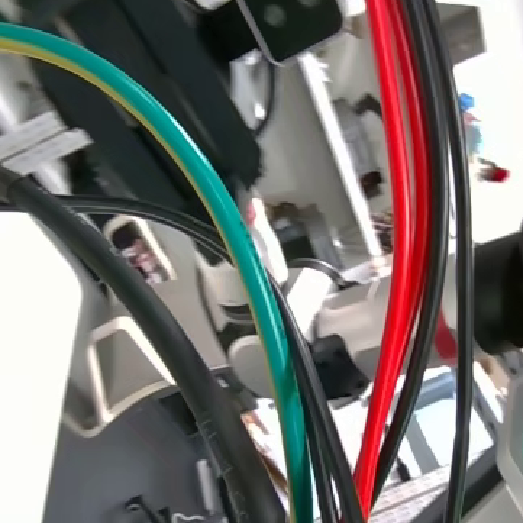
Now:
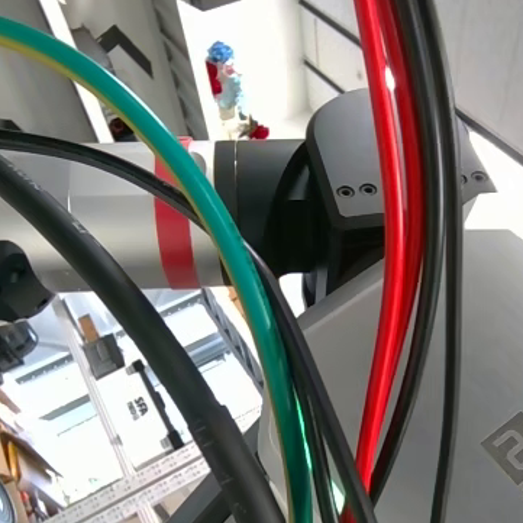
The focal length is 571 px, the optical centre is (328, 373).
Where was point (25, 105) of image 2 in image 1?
[292, 169]
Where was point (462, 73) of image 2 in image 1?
out of view
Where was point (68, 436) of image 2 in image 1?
hidden
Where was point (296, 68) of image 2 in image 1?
out of view
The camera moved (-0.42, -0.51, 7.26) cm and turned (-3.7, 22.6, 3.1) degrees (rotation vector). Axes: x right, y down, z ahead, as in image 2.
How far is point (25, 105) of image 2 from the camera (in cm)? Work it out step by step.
Match in image 1: (292, 169)
Lens distortion: small
Without the rotation = (292, 169) rotated by (3.7, -22.6, -3.1) degrees = (28, 108)
Shift in x = 28 - 25 = 3 px, too small to triangulate
Depth by eye ~ 264.5 cm
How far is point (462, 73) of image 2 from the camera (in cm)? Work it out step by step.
Match in image 1: out of view, so can't triangulate
Depth by eye ~ 268.4 cm
